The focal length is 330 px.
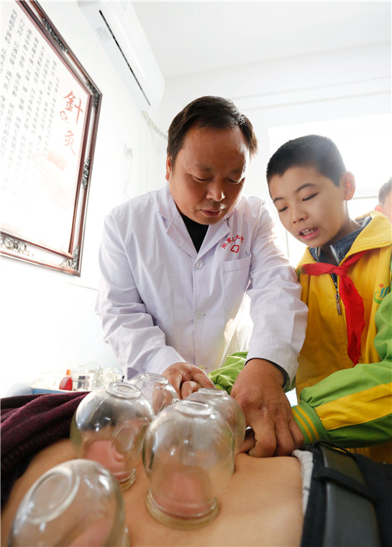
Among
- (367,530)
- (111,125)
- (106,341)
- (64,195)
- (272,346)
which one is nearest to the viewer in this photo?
(367,530)

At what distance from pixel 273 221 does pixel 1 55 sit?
118cm

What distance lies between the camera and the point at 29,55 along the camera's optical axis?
135 centimetres

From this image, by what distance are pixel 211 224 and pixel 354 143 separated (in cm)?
218

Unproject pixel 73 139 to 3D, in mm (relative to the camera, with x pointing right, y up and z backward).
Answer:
(-615, 673, -1647)

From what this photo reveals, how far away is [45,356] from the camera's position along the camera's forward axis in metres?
1.41

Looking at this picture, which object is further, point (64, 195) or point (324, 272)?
point (64, 195)

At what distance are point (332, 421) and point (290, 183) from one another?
609 mm

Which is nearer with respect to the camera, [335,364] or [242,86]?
[335,364]

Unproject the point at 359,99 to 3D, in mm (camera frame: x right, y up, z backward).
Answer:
(1209, 1278, -2416)

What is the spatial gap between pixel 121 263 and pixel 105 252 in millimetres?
83

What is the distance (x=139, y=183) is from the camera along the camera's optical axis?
251 centimetres

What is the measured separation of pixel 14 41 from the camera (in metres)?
1.28

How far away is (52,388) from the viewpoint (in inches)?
52.1

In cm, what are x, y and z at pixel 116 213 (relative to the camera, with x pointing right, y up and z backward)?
(-28, 21, -118)

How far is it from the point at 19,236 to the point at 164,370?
33.5 inches

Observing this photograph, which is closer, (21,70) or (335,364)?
(335,364)

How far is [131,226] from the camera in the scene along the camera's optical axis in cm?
114

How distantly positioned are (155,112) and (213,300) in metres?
2.31

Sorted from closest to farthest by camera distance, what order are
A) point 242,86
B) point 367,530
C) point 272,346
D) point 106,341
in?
1. point 367,530
2. point 272,346
3. point 106,341
4. point 242,86

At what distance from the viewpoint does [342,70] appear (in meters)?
2.48

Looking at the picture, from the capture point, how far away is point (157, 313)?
111 centimetres

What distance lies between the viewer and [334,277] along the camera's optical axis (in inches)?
34.0
